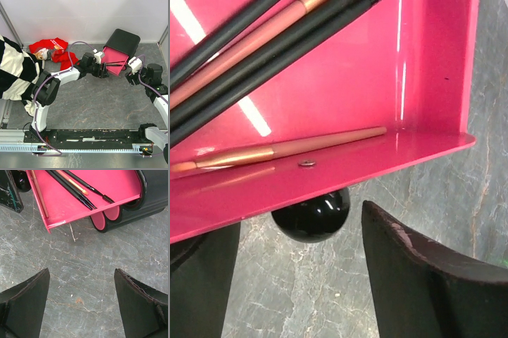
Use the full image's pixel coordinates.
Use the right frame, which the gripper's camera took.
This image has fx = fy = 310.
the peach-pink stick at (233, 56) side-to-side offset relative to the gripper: Left: 2.2 cm.
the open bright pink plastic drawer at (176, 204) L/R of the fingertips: Left.
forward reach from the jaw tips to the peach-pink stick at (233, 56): 1.4 cm.
